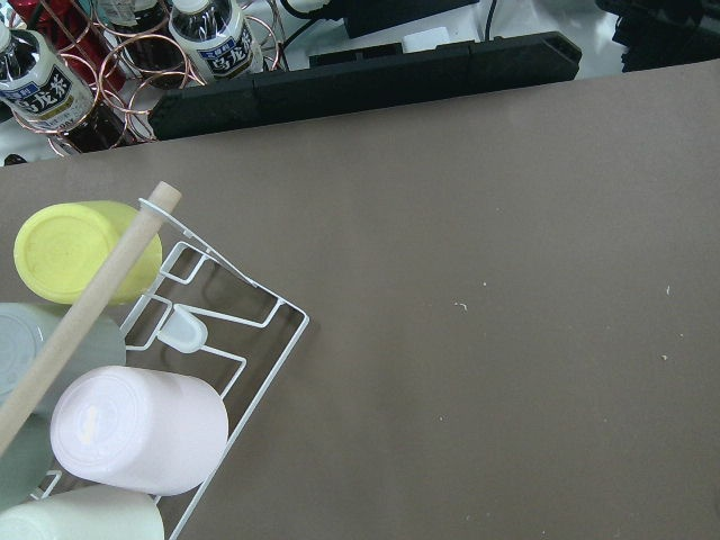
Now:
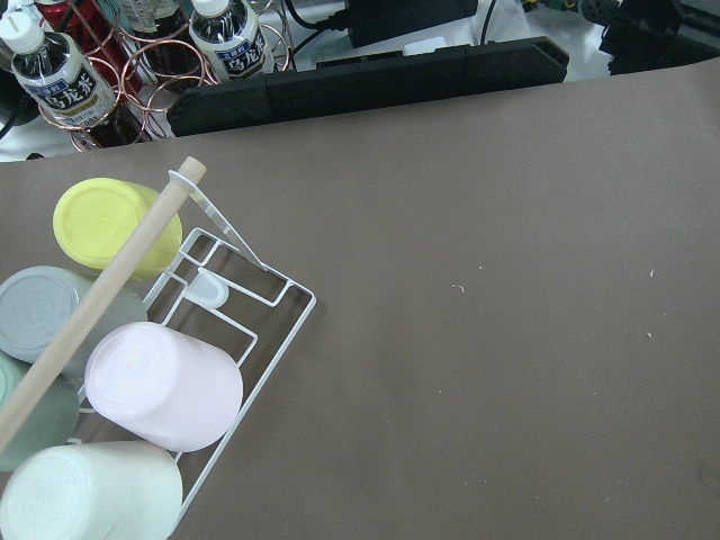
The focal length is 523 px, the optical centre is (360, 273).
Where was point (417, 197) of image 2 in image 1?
[417, 206]
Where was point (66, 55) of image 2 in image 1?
[36, 56]
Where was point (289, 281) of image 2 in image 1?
[280, 300]
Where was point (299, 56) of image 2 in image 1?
[291, 48]
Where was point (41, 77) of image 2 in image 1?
[9, 79]
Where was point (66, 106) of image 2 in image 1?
[39, 109]
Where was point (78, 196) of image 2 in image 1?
[40, 225]
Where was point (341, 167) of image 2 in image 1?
[335, 173]
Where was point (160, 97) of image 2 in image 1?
[144, 93]
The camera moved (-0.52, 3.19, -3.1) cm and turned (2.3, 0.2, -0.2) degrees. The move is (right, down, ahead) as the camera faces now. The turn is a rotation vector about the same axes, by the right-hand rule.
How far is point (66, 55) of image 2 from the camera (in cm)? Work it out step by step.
In image 1: (36, 56)
Lens distortion: small
Corrected for the turn = (36, 56) rotated by (-2.3, -0.2, 0.2) degrees = (39, 79)
Shift in x = 39 − 66 = -27 px
Pixels from centre = 39 − 360 = -321 px
Depth = (focal length × move right − pixels from centre × move ahead) / shift = (523 × (-0.52) − (-321) × (-3.1)) / (-27) = (-271.96 − 995.1) / (-27) = -1267.06 / (-27) = 46.9 cm
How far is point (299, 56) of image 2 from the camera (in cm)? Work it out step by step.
In image 1: (291, 48)
Lens distortion: small
Corrected for the turn = (291, 48) rotated by (-2.3, -0.2, 0.2) degrees = (291, 72)
Shift in y = 72 − 56 = 16 px
Pixels from centre = 72 − 273 = -201 px
Depth = (focal length × move down − pixels from centre × move ahead) / shift = (523 × 3.19 − (-201) × (-3.1)) / 16 = (1668.37 − 623.1) / 16 = 1045.27 / 16 = 65.3 cm
